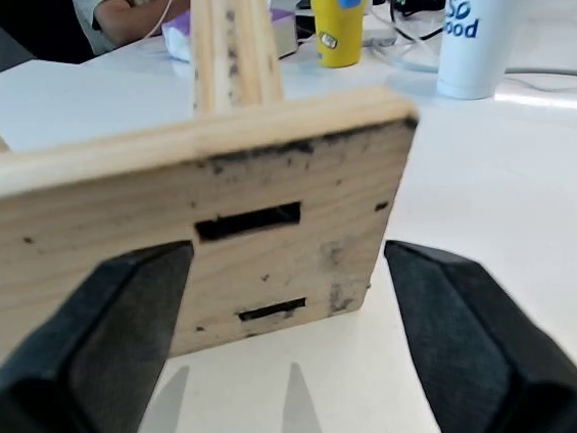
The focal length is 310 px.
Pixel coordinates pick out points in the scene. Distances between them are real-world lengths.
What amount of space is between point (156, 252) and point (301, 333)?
0.410ft

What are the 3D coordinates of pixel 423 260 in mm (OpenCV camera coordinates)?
(33, 11, 77)

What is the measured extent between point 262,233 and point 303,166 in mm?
33

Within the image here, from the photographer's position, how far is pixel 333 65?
50.8 cm

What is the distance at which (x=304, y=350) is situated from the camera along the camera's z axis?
0.561 ft

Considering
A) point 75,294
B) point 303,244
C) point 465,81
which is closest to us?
point 75,294

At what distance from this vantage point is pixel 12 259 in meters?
0.095

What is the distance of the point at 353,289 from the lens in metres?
0.169

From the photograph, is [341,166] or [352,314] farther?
[352,314]

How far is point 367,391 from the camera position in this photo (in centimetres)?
15.2

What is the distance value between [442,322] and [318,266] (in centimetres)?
8.1

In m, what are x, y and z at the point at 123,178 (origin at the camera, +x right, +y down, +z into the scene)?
(-0.045, -0.010, 0.085)

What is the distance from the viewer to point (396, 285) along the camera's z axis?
0.302 ft

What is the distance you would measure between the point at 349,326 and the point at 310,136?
129 millimetres

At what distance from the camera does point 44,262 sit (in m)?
0.099

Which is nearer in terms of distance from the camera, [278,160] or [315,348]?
[278,160]

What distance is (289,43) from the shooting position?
22.34 inches
